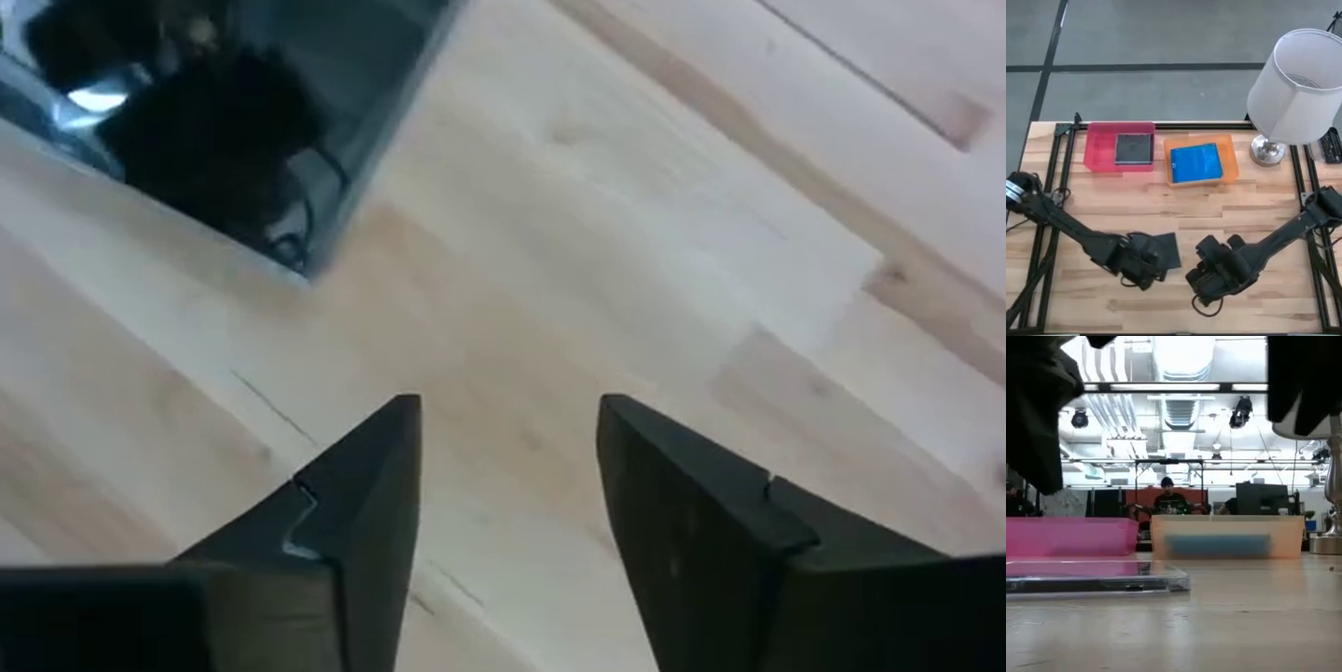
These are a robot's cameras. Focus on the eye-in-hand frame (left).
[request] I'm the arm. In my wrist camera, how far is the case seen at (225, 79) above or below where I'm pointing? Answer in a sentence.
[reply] Shift 5.2 cm up to line up.
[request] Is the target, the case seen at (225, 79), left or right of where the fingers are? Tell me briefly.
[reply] Left for the case seen at (225, 79).
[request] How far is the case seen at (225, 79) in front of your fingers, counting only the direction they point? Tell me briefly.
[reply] 14.5 cm from the fingertips.
